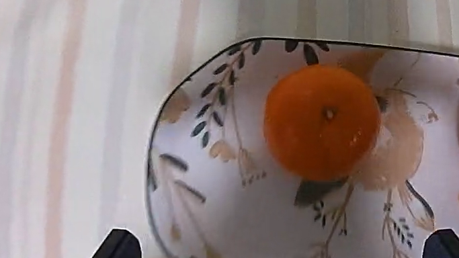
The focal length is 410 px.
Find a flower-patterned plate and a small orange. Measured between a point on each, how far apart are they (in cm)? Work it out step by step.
Flower-patterned plate: pixel (267, 241), depth ≈ 23.7 cm
Small orange: pixel (323, 117), depth ≈ 20.3 cm
Difference across the image ≈ 7.9 cm
Depth difference = 23.7 − 20.3 = 3.4 cm
Straight-line distance = √(difference across the image² + depth difference²) = √(7.9² + 3.4²) = 8.6 cm
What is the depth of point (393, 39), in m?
0.273
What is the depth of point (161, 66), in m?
0.259
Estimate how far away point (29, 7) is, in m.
0.260
